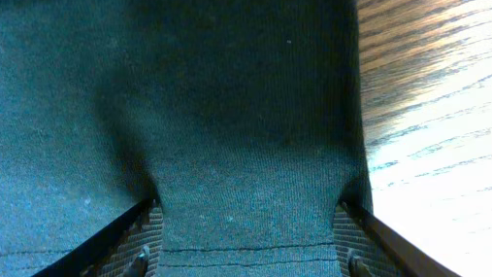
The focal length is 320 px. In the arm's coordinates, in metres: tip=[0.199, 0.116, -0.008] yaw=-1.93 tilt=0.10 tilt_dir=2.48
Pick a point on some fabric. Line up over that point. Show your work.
Fabric: pixel (149, 63)
Going straight down, the gripper lands at: (246, 216)
Gap right in the image ≈ -0.023 m
Gap up in the image ≈ 0.049 m
Image right, in the arm's axes = (cos(yaw), sin(yaw)) = (cos(-1.93), sin(-1.93)) = (-0.352, -0.936)
Image up, in the arm's axes = (-sin(yaw), cos(yaw)) = (0.936, -0.352)
Move = gap right × image right + gap up × image up = -0.023 × (-0.352, -0.936) + 0.049 × (0.936, -0.352) = (0.054, 0.004) m
Goal = tip + move = (0.199, 0.116) + (0.054, 0.004) = (0.253, 0.120) m
Distance to move = √(0.054² + 0.004²) = 0.054 m
Lined up before the move (within 0.02 m)? 0.054 ≥ 0.02, so no
